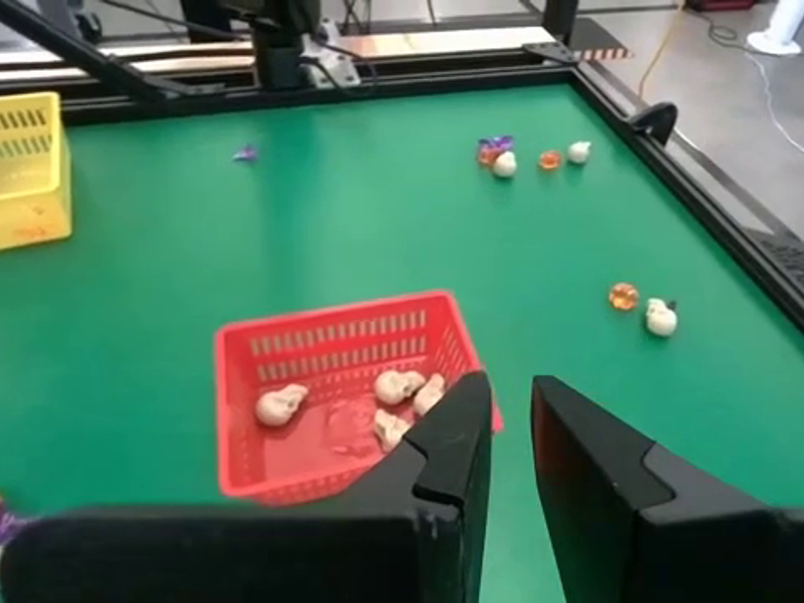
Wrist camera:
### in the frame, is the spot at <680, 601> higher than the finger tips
No.

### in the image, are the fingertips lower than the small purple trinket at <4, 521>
No.

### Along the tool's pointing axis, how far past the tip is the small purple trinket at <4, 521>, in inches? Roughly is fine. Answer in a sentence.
The gripper's remaining advance to be level with the small purple trinket at <4, 521> is 5 in.

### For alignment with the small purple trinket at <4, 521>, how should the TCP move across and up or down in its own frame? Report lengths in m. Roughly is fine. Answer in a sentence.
The gripper should go 0.26 m to the left and 0.16 m down.

